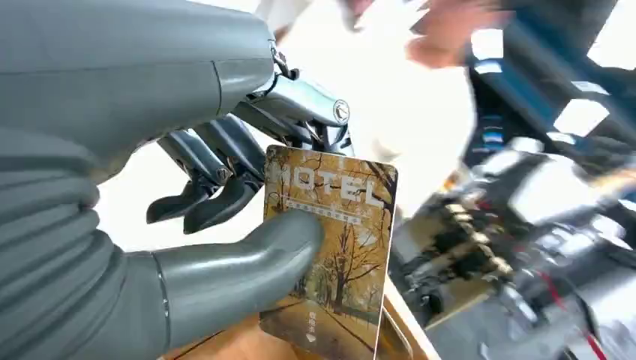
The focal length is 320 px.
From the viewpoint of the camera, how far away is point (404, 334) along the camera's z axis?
175 mm

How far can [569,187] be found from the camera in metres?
1.414

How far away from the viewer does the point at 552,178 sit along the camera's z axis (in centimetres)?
146.0

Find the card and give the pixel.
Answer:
[334, 247]
